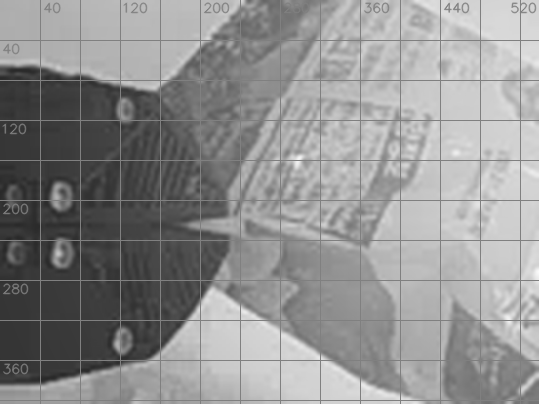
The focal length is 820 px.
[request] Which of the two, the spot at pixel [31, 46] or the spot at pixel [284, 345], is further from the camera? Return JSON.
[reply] {"answer": "spot at pixel [284, 345]"}
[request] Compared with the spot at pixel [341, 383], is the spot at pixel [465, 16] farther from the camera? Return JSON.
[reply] {"answer": true}
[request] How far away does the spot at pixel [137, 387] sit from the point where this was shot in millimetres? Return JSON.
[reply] {"answer_mm": 366}
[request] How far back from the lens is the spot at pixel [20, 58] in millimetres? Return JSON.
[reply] {"answer_mm": 369}
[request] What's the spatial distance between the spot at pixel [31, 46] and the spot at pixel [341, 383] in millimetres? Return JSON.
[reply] {"answer_mm": 239}
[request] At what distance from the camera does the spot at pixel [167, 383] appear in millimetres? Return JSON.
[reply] {"answer_mm": 372}
